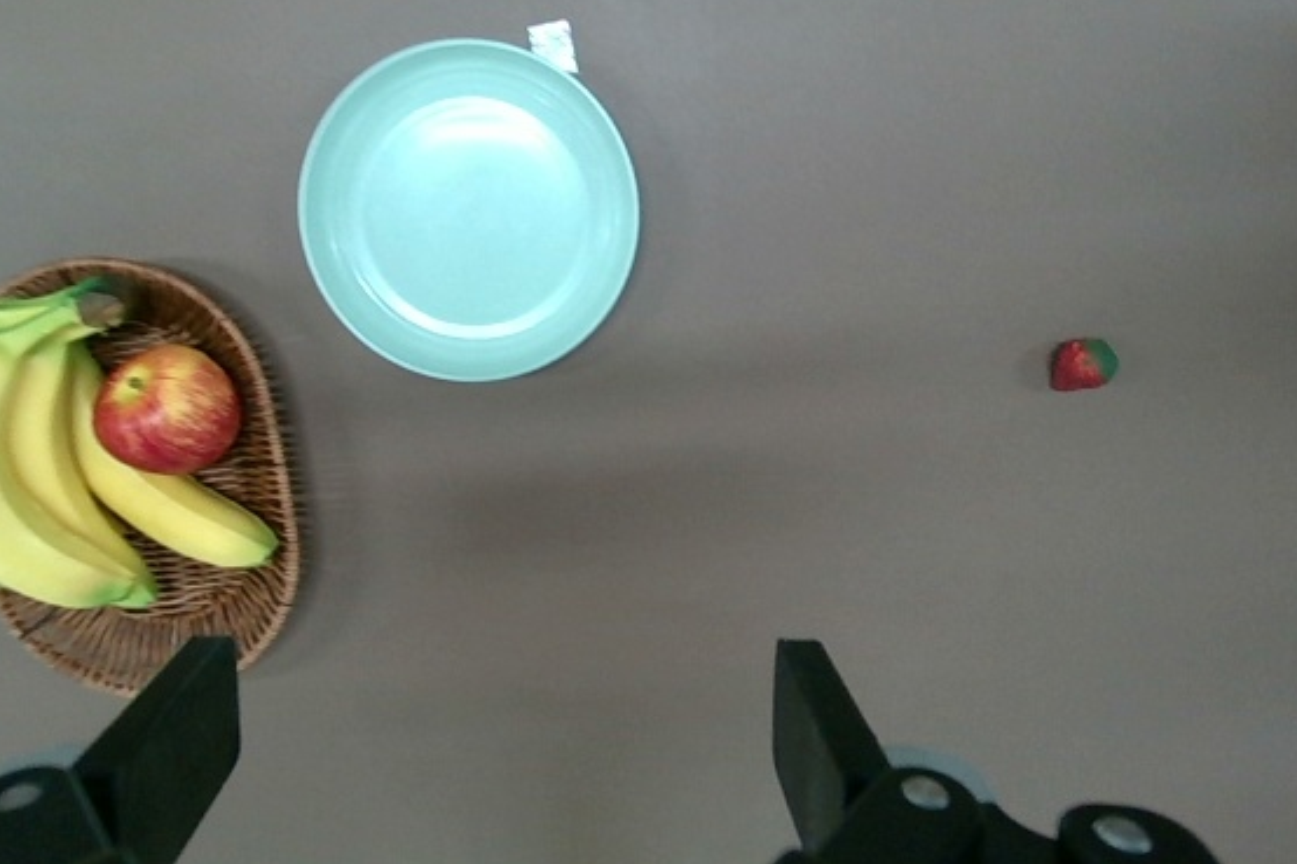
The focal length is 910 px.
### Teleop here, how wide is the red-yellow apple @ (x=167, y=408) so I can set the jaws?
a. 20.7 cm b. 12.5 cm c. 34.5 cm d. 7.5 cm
d

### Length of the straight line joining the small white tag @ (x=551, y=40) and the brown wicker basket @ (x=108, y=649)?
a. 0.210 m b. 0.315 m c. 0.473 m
c

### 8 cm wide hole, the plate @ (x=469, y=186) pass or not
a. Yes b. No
b

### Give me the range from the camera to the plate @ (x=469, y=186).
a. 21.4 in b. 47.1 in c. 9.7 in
a

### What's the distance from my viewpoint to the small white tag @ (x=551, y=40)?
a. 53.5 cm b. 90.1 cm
a

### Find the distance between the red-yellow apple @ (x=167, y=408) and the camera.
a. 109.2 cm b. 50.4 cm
b

